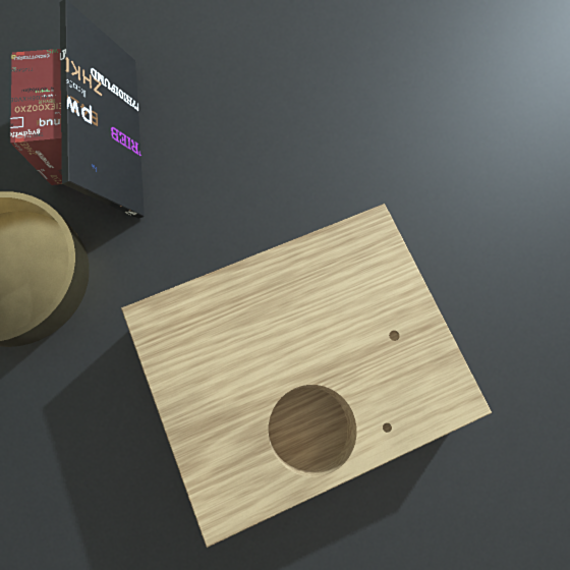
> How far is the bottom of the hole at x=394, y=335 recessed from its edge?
0.4 centimeters.
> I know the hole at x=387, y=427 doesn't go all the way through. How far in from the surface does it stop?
0.5 centimeters.
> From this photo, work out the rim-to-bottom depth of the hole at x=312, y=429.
3.4 centimeters.
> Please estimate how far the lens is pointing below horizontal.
75 degrees.
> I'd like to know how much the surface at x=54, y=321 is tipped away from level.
88 degrees.
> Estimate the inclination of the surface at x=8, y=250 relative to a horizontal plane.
0 degrees.
